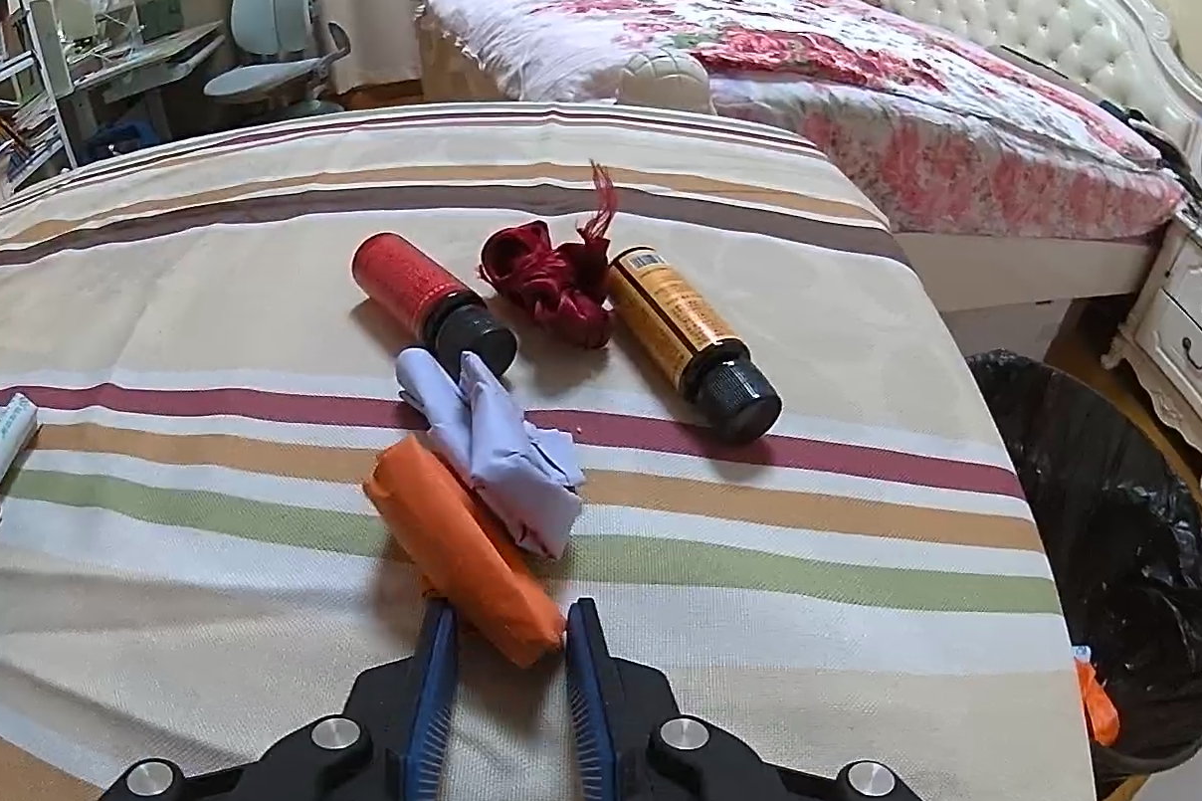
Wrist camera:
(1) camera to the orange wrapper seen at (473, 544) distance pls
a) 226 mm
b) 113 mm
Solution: b)
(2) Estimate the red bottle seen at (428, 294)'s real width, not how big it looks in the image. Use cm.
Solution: 2.2 cm
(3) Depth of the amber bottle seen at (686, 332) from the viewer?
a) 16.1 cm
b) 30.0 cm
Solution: a)
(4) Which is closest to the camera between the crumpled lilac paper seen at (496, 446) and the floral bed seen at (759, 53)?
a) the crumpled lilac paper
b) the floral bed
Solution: a)
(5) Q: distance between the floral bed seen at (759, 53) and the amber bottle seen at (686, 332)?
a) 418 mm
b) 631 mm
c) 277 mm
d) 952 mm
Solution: b)
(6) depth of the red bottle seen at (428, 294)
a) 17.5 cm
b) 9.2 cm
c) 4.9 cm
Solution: a)
